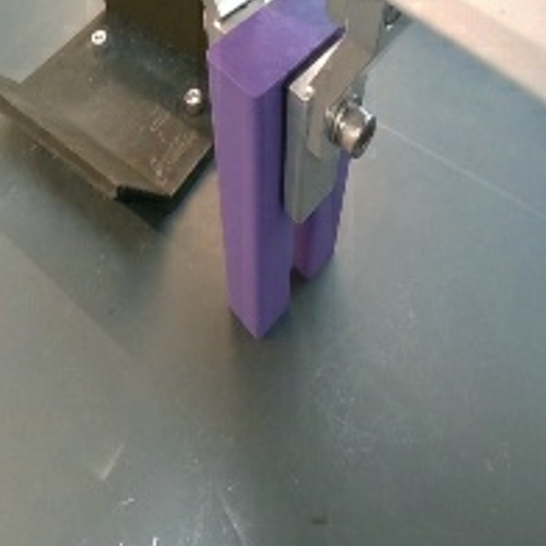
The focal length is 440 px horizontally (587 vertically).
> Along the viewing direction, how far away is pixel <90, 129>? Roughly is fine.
23 cm
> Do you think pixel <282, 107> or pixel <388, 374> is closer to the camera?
pixel <282, 107>
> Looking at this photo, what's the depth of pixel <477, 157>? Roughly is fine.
24 cm
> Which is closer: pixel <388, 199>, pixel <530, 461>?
pixel <530, 461>
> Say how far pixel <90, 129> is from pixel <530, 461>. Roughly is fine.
24 cm
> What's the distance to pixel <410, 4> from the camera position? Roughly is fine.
7 cm
